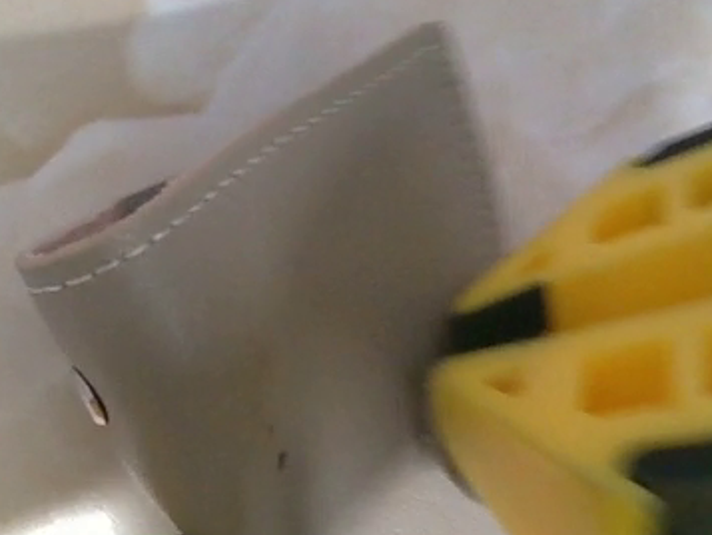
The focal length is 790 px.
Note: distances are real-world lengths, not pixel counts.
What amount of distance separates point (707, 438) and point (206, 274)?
0.166 feet

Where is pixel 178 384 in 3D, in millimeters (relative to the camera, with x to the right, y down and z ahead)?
(-18, 12, 79)

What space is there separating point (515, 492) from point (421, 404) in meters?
0.023

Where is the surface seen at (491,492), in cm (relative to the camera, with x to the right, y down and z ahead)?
(1.7, 2.9, 10.2)

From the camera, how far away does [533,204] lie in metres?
0.150

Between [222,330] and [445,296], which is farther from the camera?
[445,296]

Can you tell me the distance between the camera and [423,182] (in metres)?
0.113

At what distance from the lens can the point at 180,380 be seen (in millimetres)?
79

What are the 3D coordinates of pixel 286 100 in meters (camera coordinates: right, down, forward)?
(-0.011, -0.025, 0.120)

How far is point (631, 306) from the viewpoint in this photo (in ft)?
0.348

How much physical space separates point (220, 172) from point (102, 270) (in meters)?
0.018

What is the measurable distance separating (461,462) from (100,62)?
7.3cm

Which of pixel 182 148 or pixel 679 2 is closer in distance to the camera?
pixel 182 148

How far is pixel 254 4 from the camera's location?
0.116m

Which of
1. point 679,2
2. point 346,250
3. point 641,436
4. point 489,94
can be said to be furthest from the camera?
point 679,2

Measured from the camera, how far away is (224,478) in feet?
0.274

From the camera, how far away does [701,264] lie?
0.328ft

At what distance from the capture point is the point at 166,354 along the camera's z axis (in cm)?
7.8

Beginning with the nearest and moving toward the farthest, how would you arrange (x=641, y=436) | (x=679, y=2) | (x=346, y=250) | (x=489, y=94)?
(x=641, y=436) → (x=346, y=250) → (x=489, y=94) → (x=679, y=2)

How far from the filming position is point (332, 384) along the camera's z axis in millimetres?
98

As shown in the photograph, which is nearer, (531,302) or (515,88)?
(531,302)

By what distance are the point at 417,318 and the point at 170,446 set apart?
0.140ft

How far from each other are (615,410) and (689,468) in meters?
0.021
